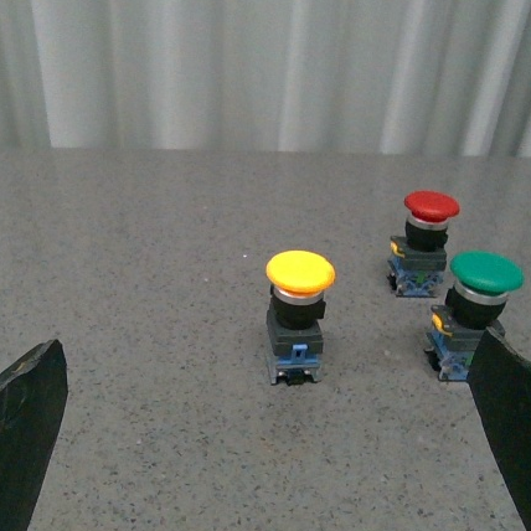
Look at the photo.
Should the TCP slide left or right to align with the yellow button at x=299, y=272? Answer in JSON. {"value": "right"}
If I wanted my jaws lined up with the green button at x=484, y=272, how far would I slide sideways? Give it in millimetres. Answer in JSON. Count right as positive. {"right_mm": 144}
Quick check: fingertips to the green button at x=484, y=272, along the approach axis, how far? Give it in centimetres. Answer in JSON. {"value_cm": 15.7}
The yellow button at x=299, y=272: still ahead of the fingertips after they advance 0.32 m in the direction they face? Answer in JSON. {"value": false}
